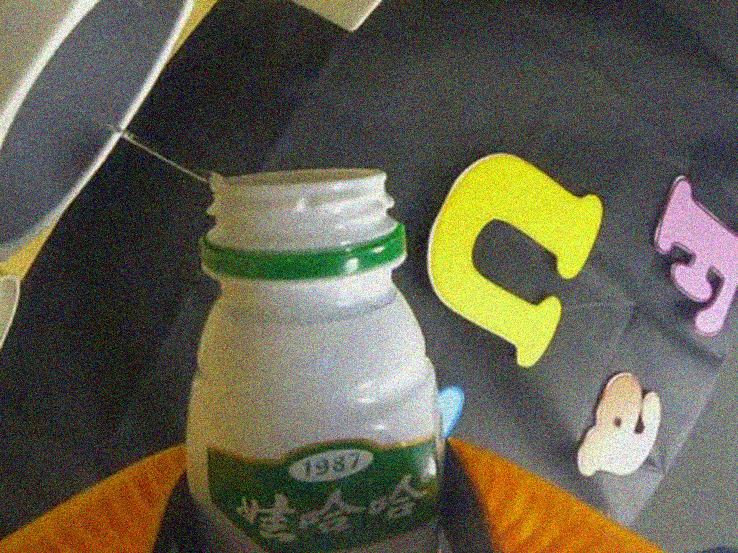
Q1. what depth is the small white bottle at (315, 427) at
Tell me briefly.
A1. Looks like 10.1 cm.

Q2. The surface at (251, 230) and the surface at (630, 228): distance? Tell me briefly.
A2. Best guess: 115.7 cm.

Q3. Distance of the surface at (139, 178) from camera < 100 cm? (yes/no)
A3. yes

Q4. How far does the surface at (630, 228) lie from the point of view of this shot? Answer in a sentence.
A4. The depth is 111.0 cm.

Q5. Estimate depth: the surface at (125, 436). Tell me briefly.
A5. 74.8 cm.

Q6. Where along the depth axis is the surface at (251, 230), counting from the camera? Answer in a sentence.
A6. I'd estimate 10.0 cm.

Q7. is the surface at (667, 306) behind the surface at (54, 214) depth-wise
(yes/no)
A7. yes

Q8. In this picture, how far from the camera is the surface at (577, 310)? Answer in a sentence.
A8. It's 105.5 cm away.

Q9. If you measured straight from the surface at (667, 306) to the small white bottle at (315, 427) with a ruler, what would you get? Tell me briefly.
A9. About 124.6 cm.

